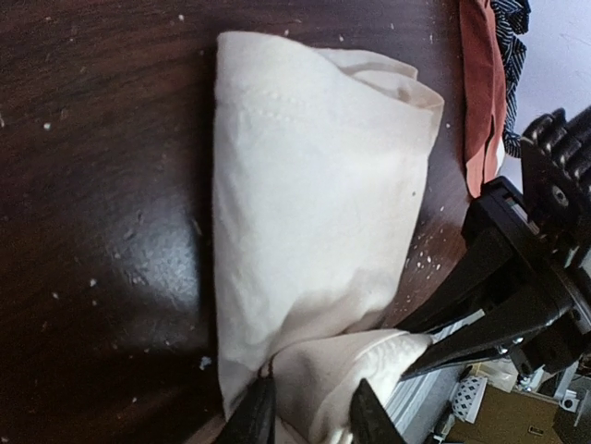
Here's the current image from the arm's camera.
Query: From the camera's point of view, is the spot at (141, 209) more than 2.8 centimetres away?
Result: Yes.
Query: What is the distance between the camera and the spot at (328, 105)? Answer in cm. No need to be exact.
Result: I'd say 8 centimetres.
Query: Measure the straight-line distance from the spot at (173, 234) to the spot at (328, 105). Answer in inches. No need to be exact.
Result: I'd say 2 inches.
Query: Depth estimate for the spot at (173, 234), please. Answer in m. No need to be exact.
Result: Close to 0.07 metres.
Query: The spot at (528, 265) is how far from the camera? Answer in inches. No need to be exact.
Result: 4 inches.
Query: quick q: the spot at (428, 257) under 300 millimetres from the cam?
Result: Yes.
